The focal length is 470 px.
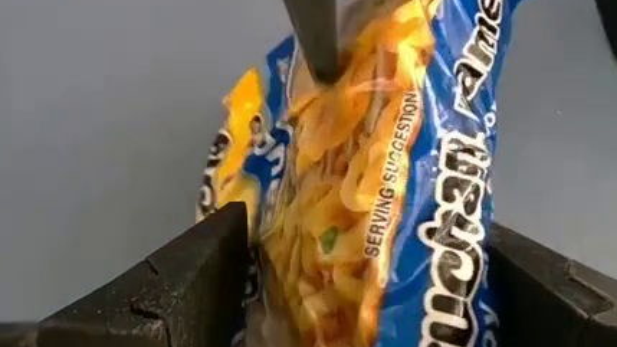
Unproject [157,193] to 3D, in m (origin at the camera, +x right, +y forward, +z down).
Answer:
(-0.052, 0.161, 0.007)

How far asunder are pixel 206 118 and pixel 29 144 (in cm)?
6.3

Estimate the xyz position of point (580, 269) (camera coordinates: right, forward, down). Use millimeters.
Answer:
(42, 73, 15)

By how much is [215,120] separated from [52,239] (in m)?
0.067

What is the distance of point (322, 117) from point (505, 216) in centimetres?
10.4

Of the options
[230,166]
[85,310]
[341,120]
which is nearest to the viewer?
[85,310]

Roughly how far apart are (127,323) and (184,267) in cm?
1.6

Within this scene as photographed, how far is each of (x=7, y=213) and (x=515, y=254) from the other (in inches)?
6.13

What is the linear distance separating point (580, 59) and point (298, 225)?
16.2 cm

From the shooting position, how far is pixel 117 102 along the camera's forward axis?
0.171 metres

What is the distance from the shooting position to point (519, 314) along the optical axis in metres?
0.074

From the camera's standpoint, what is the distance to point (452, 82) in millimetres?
78

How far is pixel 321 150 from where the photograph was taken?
8.4 cm

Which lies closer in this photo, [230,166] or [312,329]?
[312,329]

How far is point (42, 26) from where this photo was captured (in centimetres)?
18.0

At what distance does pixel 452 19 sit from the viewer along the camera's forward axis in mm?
82

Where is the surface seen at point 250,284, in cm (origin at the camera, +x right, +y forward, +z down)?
(-1.2, 9.5, 2.2)

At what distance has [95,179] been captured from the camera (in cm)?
16.1

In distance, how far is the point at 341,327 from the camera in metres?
0.070

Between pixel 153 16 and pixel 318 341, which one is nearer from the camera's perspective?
pixel 318 341

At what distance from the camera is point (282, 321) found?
79 mm

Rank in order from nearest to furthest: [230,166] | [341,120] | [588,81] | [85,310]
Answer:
1. [85,310]
2. [341,120]
3. [230,166]
4. [588,81]
